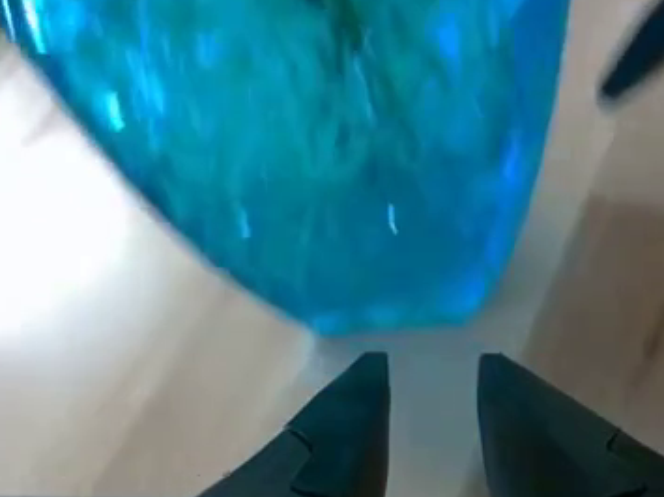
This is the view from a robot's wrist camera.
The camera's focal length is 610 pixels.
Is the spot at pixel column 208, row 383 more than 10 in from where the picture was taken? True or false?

False.

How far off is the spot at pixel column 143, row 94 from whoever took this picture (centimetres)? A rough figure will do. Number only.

8

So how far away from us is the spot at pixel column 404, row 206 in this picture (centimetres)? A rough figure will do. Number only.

9

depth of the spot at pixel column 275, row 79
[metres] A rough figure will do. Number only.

0.08

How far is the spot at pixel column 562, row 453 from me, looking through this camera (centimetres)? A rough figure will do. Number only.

7

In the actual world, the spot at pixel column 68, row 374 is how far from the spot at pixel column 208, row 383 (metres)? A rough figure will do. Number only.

0.04

